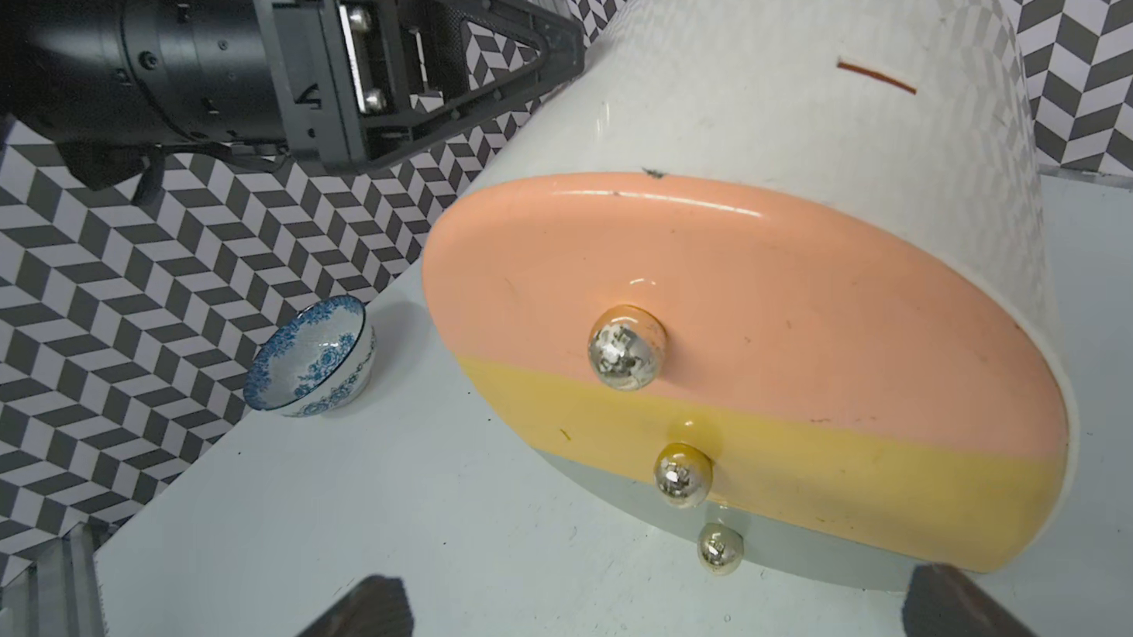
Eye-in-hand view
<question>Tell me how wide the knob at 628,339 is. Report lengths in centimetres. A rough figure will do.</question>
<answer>2 cm</answer>
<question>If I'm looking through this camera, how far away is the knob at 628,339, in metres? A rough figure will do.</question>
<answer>0.13 m</answer>
